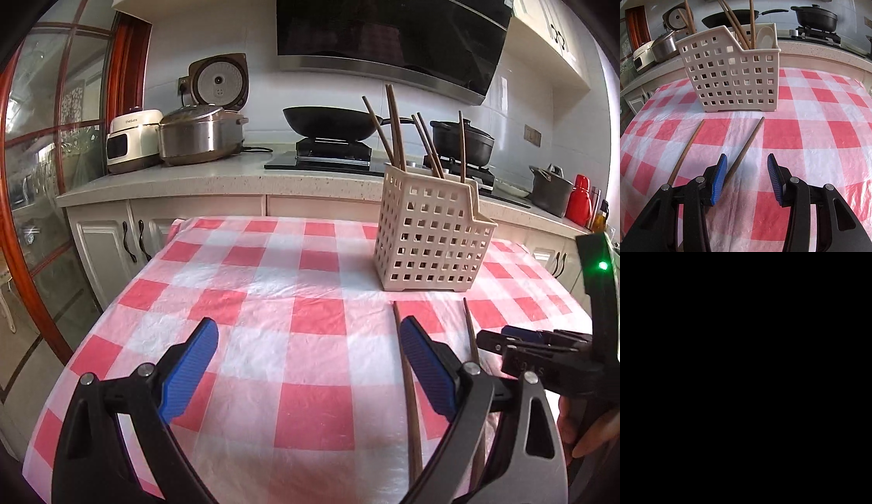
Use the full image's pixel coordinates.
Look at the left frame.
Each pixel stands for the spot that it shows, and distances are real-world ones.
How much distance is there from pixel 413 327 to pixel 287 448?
11.9 centimetres

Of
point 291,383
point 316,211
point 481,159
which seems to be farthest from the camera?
point 481,159

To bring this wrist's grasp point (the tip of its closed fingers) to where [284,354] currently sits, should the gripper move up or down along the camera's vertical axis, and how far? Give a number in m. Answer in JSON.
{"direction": "down", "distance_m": 0.055}

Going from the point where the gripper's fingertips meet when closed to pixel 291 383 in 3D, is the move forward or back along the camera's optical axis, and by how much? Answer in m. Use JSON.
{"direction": "forward", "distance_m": 0.045}

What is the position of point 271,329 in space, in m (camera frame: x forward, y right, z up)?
(0.228, -0.037, -0.074)

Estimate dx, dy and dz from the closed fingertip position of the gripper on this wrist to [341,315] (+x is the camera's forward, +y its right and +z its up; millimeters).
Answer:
(121, 34, -30)

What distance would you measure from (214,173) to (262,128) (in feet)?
1.873

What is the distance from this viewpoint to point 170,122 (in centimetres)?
55.5

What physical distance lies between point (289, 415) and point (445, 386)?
126 millimetres

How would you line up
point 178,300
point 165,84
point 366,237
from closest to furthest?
point 178,300
point 366,237
point 165,84

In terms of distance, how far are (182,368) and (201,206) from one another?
48.0 cm

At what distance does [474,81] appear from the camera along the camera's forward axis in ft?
2.041

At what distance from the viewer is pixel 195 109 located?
22.26 inches

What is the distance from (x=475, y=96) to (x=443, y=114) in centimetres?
19.8

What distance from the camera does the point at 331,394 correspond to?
0.547ft

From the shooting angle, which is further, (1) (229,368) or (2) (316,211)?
(2) (316,211)

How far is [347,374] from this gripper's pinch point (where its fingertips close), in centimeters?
9.2

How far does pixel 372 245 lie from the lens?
1.327 ft

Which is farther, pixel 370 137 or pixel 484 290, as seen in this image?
pixel 370 137

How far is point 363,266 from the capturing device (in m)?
0.340

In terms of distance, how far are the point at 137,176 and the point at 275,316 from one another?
0.625 metres

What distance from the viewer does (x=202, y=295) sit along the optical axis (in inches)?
10.50

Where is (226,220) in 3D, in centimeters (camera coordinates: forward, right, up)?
(48.2, -17.3, 7.4)

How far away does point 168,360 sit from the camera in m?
0.075

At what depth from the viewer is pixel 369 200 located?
17.85 inches

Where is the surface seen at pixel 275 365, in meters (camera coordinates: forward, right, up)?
(0.191, -0.030, -0.095)

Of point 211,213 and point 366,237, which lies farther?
point 211,213
